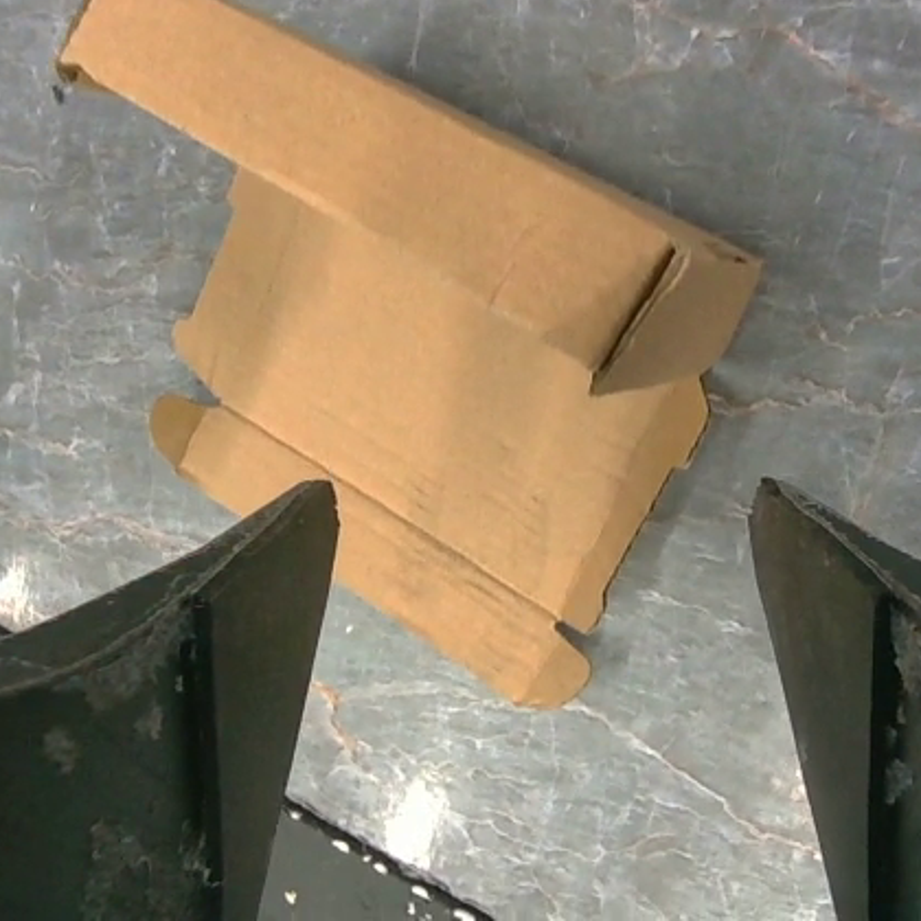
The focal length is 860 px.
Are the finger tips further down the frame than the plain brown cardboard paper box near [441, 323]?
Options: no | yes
yes
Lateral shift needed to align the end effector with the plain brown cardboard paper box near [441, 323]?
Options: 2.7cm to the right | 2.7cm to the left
2.7cm to the left
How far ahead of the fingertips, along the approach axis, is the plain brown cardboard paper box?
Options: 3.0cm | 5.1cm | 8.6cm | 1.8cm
8.6cm
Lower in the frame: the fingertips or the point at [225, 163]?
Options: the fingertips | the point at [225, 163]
the fingertips
